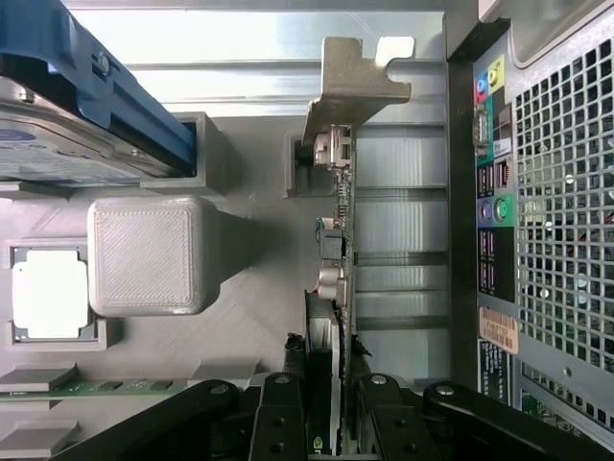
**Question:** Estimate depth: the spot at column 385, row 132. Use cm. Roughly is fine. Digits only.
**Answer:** 24

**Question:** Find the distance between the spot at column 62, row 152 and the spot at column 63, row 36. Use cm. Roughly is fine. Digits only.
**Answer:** 6

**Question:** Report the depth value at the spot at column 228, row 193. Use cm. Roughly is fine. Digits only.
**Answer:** 23

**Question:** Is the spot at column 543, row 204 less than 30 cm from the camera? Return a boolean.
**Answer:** True

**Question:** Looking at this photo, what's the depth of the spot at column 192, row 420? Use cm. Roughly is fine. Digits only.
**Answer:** 9

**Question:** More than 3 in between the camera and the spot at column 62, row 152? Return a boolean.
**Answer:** True

